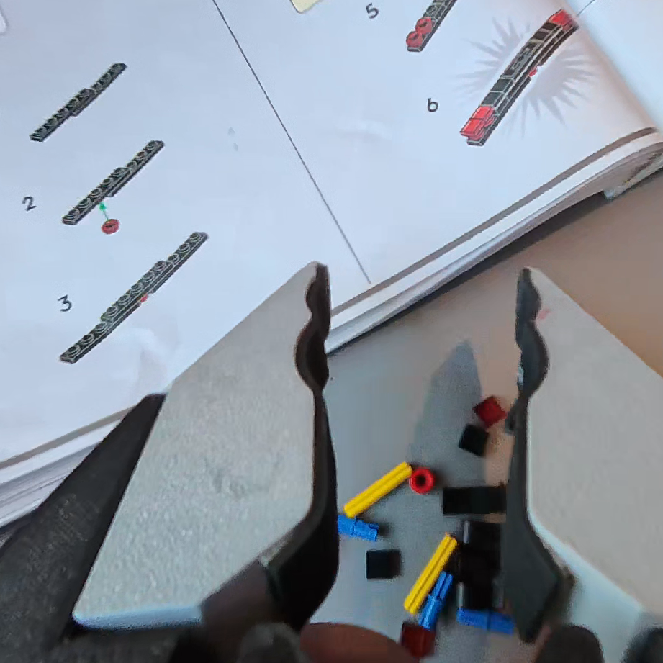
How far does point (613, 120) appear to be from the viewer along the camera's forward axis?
0.519 feet

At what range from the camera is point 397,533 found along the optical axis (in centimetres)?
17.5

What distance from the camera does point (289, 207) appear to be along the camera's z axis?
186 millimetres

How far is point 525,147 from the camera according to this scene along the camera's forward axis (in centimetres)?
15.8

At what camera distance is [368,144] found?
177 mm

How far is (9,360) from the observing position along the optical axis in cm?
19.8

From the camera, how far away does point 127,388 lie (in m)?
0.186

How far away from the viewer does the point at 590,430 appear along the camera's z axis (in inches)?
3.17

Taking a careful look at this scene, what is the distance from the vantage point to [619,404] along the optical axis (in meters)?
0.084
